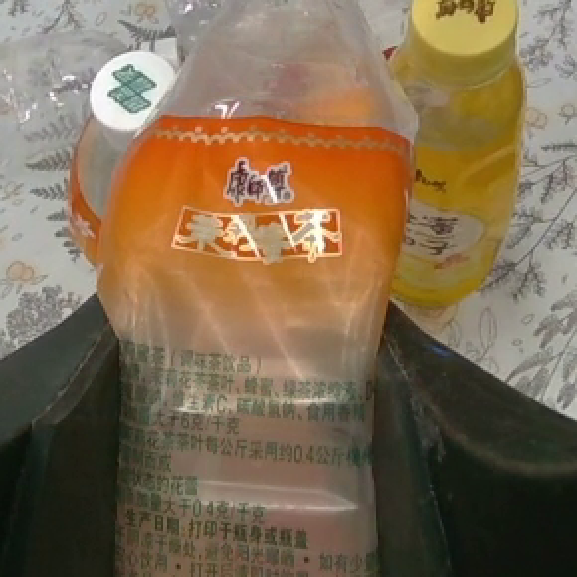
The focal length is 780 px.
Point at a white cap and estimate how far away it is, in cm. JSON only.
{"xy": [126, 92], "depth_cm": 24.2}
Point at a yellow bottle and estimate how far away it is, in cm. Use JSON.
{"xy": [458, 68], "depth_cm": 21.5}
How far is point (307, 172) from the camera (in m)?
0.11
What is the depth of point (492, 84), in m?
0.23
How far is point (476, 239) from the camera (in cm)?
30.8
